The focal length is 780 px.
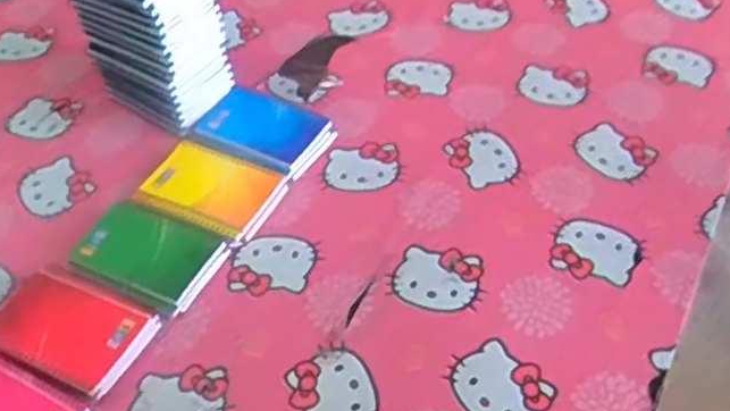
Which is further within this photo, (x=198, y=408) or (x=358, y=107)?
(x=358, y=107)

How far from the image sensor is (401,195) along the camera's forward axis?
832 millimetres

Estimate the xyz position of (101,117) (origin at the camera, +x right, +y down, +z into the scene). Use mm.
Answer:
(-317, -106, 936)

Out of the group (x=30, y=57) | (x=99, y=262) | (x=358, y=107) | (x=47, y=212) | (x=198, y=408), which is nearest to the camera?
(x=198, y=408)

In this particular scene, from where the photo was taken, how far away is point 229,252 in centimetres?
77.1

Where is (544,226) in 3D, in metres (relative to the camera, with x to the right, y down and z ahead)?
(0.183, 0.021, 0.796)

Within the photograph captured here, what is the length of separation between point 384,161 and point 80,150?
352 mm

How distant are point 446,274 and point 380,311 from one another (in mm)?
77

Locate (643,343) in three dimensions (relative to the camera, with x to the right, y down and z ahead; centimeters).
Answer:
(24.7, 12.2, 69.5)

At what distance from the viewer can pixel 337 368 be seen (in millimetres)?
688

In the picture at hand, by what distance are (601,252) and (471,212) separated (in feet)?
0.43

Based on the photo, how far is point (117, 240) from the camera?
0.77 m

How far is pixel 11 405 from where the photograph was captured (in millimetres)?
643

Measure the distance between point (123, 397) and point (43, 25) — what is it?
0.62 m

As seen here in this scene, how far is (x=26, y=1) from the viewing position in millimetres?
1129

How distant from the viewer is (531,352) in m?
0.69

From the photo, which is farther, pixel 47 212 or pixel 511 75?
pixel 511 75

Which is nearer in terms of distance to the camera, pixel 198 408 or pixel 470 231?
pixel 198 408

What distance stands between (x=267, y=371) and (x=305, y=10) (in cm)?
56.1

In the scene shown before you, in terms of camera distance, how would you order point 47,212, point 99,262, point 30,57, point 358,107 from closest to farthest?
point 99,262, point 47,212, point 358,107, point 30,57

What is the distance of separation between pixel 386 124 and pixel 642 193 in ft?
0.95

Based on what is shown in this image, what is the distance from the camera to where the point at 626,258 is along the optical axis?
0.76 m

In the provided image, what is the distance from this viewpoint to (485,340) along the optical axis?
699 millimetres
